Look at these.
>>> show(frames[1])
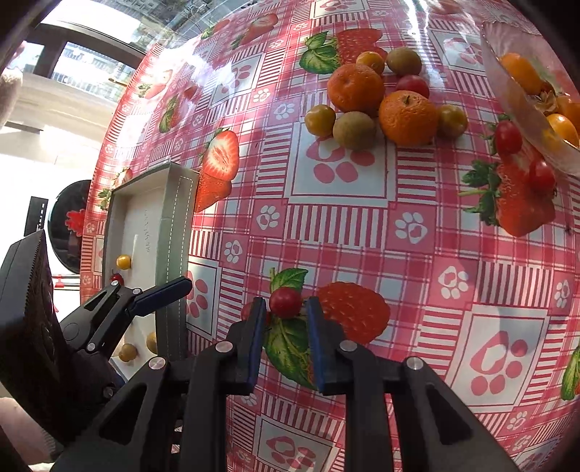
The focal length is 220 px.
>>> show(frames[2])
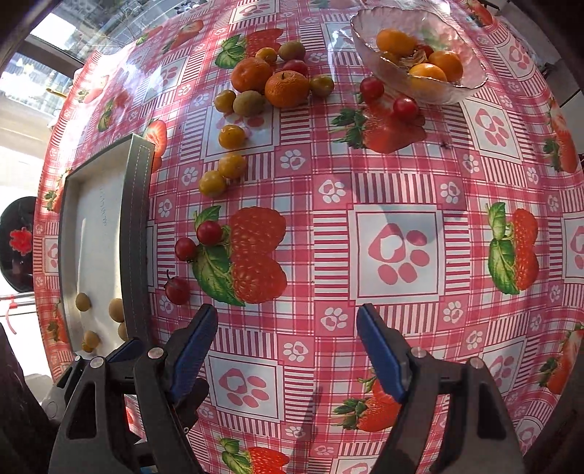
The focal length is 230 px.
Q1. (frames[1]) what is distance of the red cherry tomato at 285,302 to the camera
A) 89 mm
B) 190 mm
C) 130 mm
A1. C

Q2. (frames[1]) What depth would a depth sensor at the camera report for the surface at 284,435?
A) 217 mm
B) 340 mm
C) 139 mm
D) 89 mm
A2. C

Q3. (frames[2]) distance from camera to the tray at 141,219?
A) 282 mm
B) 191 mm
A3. B

